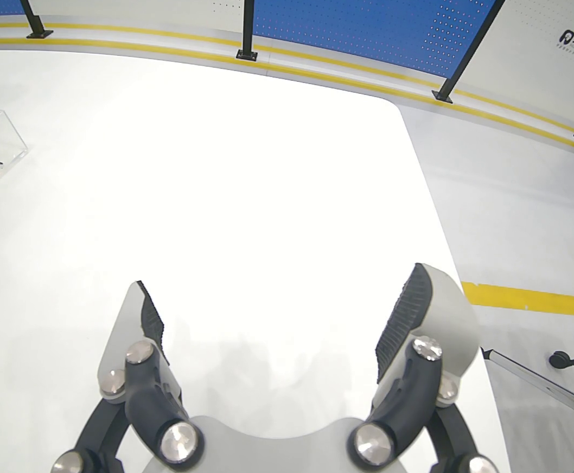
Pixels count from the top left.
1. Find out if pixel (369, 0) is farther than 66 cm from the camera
yes
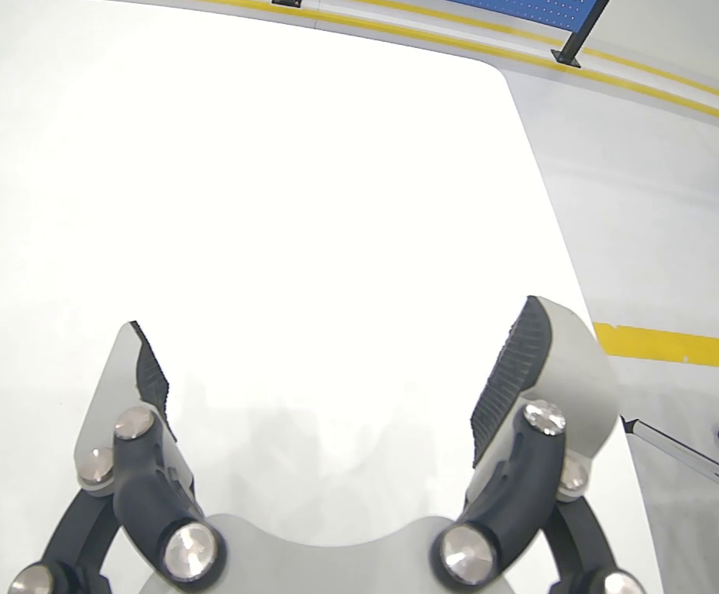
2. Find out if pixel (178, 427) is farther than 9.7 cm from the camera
yes
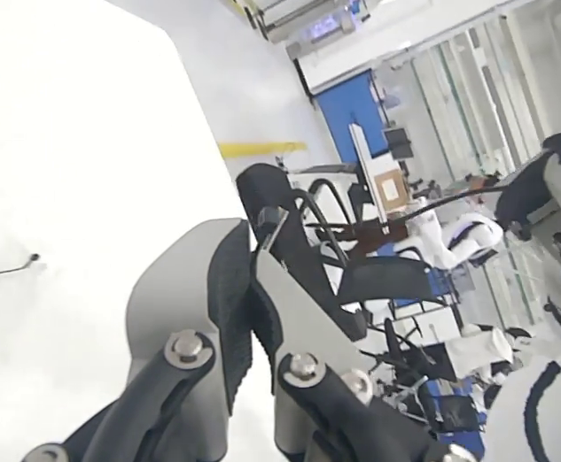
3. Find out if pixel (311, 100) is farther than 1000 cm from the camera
no
